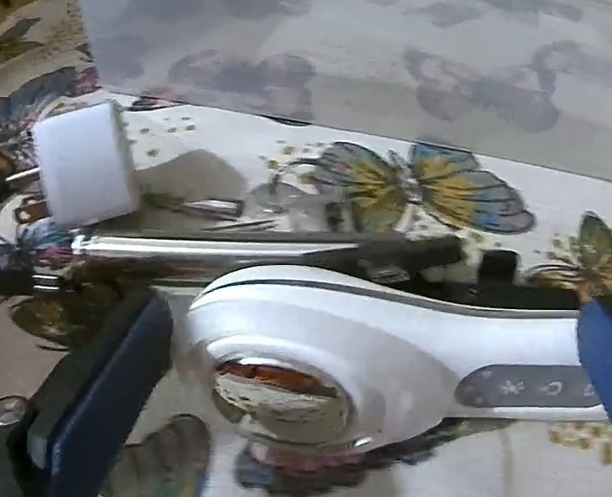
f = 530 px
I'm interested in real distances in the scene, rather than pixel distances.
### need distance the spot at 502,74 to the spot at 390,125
About 0.048 m.

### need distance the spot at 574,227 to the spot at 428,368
About 0.097 m.

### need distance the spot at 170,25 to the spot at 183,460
About 0.154 m.

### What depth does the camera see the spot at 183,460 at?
About 0.126 m.

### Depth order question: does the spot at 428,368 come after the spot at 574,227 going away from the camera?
No.

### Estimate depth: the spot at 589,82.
About 0.155 m.

